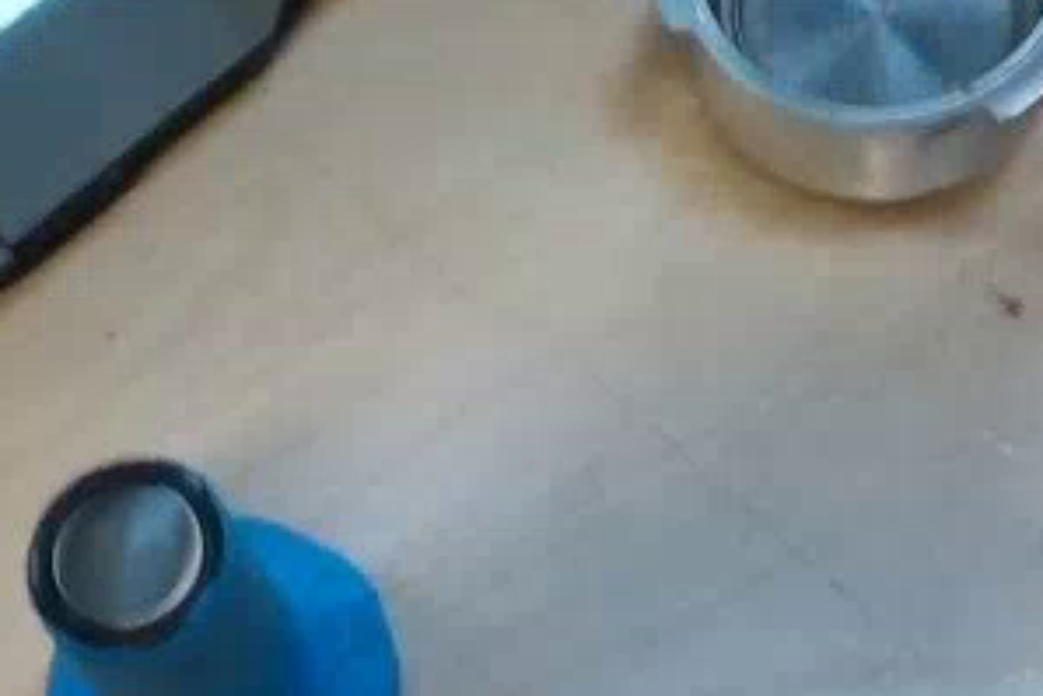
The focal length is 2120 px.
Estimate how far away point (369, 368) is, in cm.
33.6
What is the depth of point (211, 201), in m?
0.35
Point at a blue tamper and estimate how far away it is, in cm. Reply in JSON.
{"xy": [222, 673], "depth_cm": 26.5}
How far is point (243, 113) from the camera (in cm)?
36.0
